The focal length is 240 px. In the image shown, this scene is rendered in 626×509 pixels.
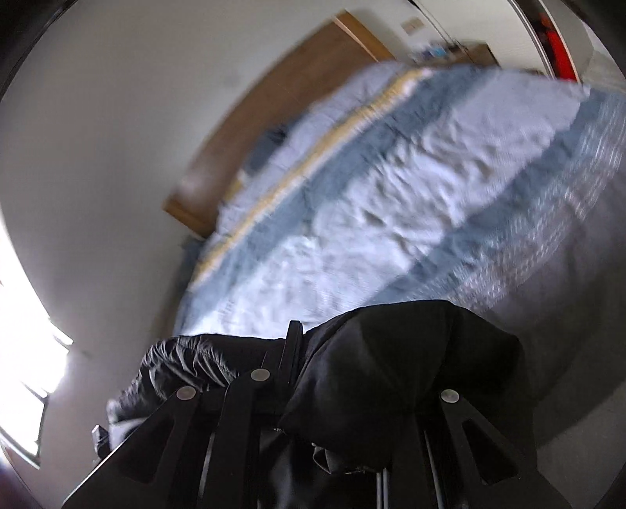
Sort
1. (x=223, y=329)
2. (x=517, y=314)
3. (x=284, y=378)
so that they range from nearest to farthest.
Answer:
(x=284, y=378) → (x=517, y=314) → (x=223, y=329)

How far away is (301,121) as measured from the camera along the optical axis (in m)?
1.164

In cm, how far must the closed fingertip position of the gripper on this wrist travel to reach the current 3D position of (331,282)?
26.1

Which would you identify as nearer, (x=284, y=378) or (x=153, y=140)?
(x=284, y=378)

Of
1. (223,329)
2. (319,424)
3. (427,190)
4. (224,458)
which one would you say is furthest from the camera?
(223,329)

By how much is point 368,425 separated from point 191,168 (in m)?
1.719

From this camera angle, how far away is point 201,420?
6.2 cm

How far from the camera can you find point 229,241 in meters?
1.179

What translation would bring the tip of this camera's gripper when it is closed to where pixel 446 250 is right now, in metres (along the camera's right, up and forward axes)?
(0.148, 0.055, 0.125)

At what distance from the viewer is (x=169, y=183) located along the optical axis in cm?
143.5

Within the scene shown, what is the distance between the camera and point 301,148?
104.1cm

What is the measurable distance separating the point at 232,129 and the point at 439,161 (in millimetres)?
1334

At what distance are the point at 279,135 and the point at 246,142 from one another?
227mm

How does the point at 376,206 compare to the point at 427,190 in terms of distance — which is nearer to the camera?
the point at 427,190

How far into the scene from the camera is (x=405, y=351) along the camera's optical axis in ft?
0.259

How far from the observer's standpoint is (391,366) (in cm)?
7.5

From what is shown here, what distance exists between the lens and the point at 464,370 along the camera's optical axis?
87mm

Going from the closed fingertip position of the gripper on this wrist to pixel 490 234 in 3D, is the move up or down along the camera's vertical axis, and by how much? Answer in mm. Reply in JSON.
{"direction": "up", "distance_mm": 71}

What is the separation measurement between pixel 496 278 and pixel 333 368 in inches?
7.89

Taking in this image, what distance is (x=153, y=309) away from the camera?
1.450m

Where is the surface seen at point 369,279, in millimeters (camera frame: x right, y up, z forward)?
(71, -18, 329)

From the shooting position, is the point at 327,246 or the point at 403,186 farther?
the point at 327,246

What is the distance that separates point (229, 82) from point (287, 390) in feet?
5.337

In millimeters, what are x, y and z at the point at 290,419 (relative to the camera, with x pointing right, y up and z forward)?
(-9, -52, 70)

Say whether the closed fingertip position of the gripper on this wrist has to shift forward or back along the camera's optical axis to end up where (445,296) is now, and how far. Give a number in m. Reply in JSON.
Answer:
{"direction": "forward", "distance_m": 0.097}

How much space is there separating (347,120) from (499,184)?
34.07 inches

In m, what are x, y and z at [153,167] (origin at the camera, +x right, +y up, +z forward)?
(-1.194, 0.714, 1.343)
